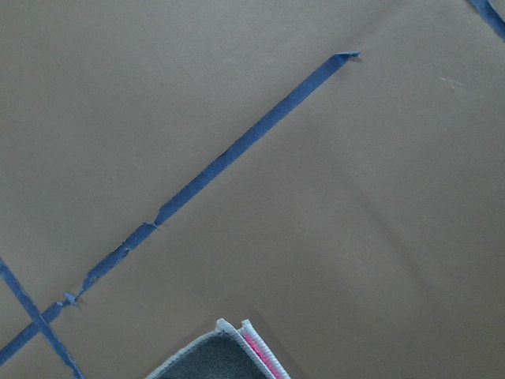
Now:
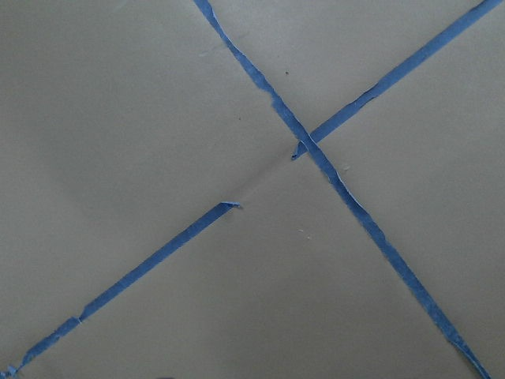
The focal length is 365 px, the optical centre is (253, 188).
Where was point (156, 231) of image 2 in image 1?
[248, 103]
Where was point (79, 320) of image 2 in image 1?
[155, 225]
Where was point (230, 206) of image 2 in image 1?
[345, 59]
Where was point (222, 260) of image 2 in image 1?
[337, 129]
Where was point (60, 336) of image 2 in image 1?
[130, 249]
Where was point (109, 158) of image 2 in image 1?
[182, 19]
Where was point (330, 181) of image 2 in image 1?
[477, 13]
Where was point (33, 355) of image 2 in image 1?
[96, 277]
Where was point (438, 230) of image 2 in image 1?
out of view
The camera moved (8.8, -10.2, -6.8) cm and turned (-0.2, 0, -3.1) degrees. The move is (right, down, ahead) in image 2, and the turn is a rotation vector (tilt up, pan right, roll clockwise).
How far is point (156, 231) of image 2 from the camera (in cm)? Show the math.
Match in image 1: (248, 103)
Lens distortion: small
Corrected for the turn = (248, 103) rotated by (0.2, 0, 3.1) degrees = (253, 102)
Shift in y = 102 - 231 = -129 px
Pixels from centre = 102 - 188 = -86 px
Depth = (focal length * move down - pixels from centre * move ahead) / shift = (365 * (-10.2) - (-86) * (-6.8)) / (-129) = (-3723 - 584.8) / (-129) = -4307.8 / (-129) = 33.4 cm
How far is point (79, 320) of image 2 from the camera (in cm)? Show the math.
Match in image 1: (155, 225)
Lens distortion: small
Corrected for the turn = (155, 225) rotated by (0.2, 0, 3.1) degrees = (153, 218)
Shift in y = 218 - 320 = -102 px
Pixels from centre = 218 - 188 = 30 px
Depth = (focal length * move down - pixels from centre * move ahead) / shift = (365 * (-10.2) - 30 * (-6.8)) / (-102) = (-3723 - (-204)) / (-102) = -3519 / (-102) = 34.5 cm
